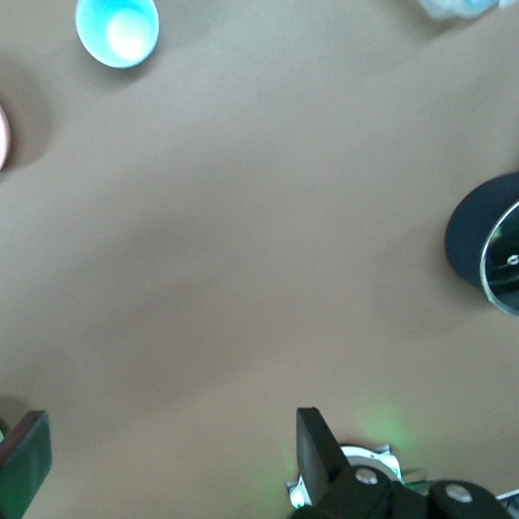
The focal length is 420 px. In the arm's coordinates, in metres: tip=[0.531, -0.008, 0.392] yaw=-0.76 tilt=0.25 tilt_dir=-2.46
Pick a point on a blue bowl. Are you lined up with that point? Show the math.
Blue bowl: at (117, 29)
Spot straight below the gripper: (200, 198)
Gap right in the picture ≈ -0.089 m
Gap up in the picture ≈ 0.193 m
Picture right, in the arm's axes = (cos(yaw), sin(yaw)) = (cos(-0.76), sin(-0.76)) = (0.725, -0.689)
Picture up, in the arm's axes = (-sin(yaw), cos(yaw)) = (0.689, 0.725)
Move = gap right * picture right + gap up * picture up = -0.089 * (0.725, -0.689) + 0.193 * (0.689, 0.725) = (0.068, 0.201) m
Target = tip + move = (0.531, -0.008) + (0.068, 0.201) = (0.599, 0.193) m
Length of the move = sqrt(0.068^2 + 0.201^2) = 0.212 m
Lined up (within 0.02 m)? 0.212 >= 0.02, so no
